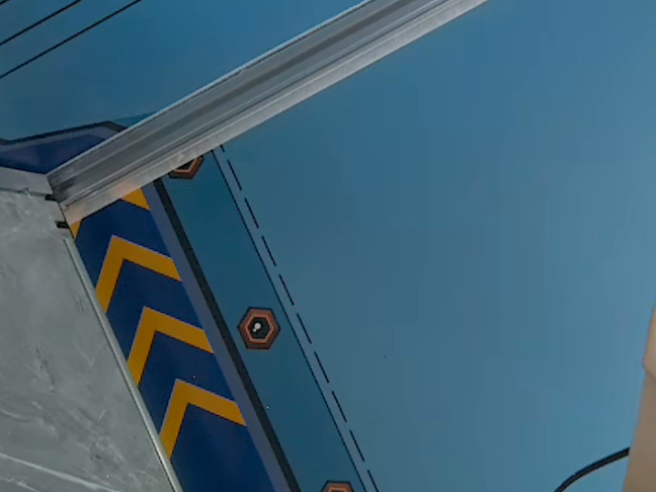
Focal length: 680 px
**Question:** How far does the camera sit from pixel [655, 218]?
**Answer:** 67 cm

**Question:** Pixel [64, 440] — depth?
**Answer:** 65 cm

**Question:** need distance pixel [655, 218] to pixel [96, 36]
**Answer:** 54 cm

